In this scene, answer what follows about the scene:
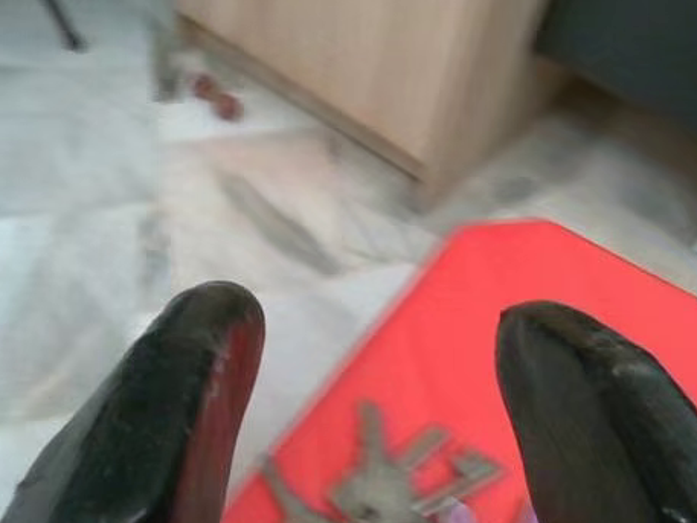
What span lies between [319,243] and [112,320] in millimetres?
295

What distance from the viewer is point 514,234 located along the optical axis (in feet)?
1.10

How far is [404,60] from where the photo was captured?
79.7 cm

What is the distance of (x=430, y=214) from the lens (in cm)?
93.2

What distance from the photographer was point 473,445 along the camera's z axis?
247 millimetres

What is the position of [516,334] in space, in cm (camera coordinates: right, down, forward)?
(2.6, 1.2, 9.6)

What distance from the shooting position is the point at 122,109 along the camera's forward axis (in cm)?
98.8

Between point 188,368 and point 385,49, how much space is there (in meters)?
0.80

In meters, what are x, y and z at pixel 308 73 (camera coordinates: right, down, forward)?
(-0.060, -0.277, 0.920)

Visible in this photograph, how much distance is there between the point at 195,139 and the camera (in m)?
0.96

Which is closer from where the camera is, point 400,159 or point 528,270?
point 528,270

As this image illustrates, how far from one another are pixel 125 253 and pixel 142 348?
798 mm

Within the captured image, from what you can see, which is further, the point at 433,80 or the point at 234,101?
the point at 234,101

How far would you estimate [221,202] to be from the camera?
892 mm

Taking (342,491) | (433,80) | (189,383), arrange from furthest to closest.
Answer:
(433,80), (342,491), (189,383)

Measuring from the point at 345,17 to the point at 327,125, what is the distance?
0.750ft

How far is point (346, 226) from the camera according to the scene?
0.90 meters

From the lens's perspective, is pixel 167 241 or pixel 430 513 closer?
pixel 430 513

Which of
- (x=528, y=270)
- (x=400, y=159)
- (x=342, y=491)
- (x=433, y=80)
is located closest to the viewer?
(x=342, y=491)

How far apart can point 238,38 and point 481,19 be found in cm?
42.6

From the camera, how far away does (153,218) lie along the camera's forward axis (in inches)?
33.86

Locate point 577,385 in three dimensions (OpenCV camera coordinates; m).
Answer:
(0.028, 0.015, 0.074)

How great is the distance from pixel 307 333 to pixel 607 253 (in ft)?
1.63
